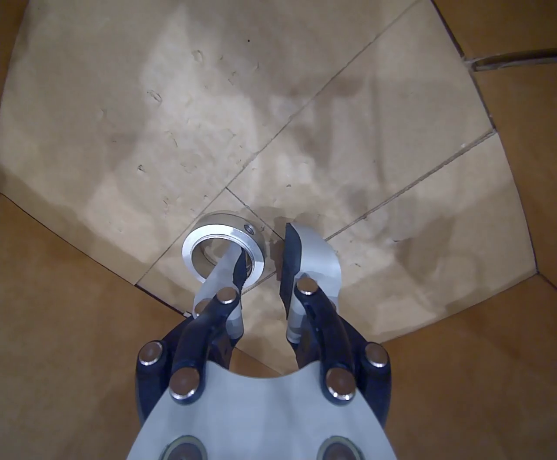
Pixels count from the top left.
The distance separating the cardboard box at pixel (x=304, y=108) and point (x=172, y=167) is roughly 7.1cm.
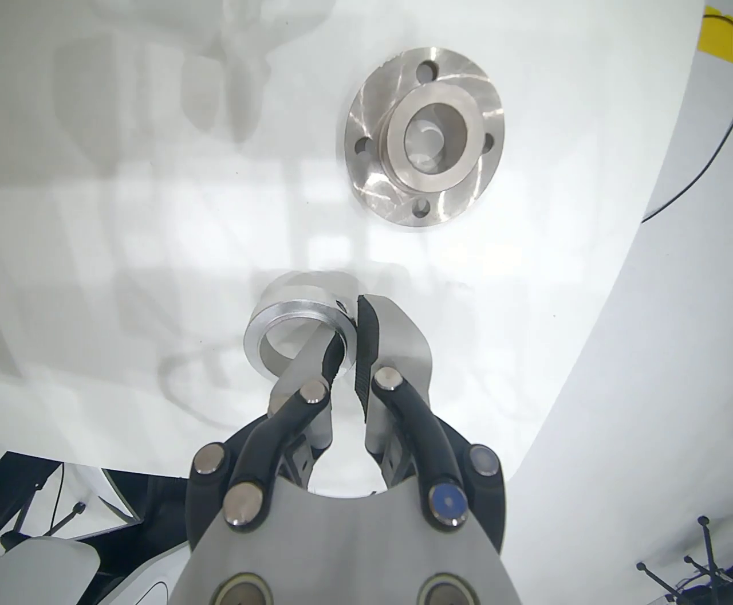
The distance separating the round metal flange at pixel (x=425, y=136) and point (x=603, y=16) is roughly 7.7cm.
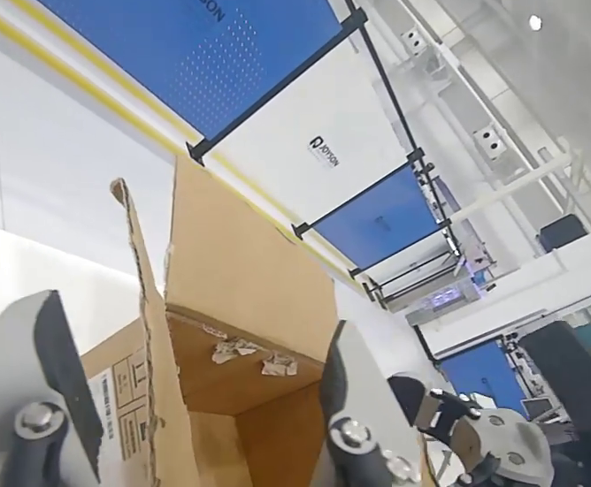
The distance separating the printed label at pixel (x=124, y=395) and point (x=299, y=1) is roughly 228.1cm.
